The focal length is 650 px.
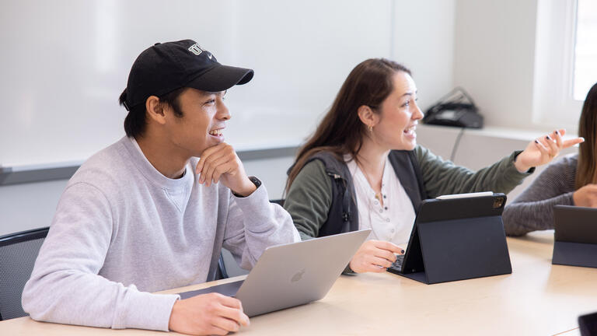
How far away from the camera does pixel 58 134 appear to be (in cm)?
266

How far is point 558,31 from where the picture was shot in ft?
11.2

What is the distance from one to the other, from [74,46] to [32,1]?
0.74 ft

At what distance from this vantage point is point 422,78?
3.78 meters

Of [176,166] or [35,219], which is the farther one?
[35,219]

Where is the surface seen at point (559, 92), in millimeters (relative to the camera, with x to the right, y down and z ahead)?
(1363, -392, 3422)

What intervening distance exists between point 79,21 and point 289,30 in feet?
3.42

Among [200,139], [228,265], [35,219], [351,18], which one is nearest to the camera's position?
[200,139]

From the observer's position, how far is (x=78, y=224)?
4.55 feet

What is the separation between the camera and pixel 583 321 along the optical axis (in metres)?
1.03

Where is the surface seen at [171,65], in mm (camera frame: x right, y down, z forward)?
(-303, -244, 1561)

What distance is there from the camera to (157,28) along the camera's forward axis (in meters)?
2.85

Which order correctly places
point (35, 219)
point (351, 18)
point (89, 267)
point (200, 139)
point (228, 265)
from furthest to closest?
point (351, 18) > point (35, 219) > point (228, 265) > point (200, 139) > point (89, 267)

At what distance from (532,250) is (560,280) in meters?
0.28

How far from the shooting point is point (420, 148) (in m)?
2.42

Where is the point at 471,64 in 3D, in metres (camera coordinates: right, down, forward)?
(1.00, -0.60, 3.77)

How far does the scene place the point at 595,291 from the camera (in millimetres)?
1610

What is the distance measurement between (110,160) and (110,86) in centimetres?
131

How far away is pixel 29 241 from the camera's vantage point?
1.64m

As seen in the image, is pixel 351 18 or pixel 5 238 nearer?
pixel 5 238

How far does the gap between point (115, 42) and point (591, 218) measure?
1951mm

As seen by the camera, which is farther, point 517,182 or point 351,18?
point 351,18

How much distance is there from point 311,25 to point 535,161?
5.29 ft
